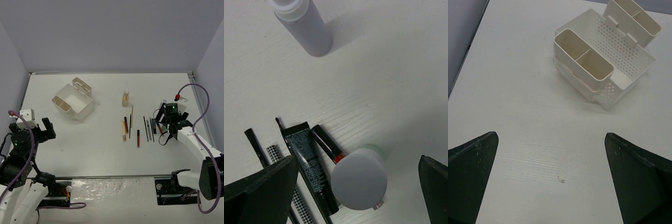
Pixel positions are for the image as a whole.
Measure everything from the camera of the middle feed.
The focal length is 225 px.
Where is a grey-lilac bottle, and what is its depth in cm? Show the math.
Pixel: (302, 24)
Opposite edges: (287, 30), (317, 12)
Apparent span = √((317 − 287)² + (30 − 12)²) = 35 px
Physical span ≈ 2.9 cm
Depth = focal length × physical span / apparent span = 225 × 2.9 / 35 = 18.6 cm
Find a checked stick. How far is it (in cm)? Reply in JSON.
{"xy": [298, 207], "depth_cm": 23.2}
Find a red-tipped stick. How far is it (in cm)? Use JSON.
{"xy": [325, 145], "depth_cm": 22.7}
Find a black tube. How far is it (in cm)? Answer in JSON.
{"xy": [308, 161], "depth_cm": 22.4}
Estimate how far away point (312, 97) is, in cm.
23.7
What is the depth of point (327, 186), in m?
0.224
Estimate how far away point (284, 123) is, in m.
0.241
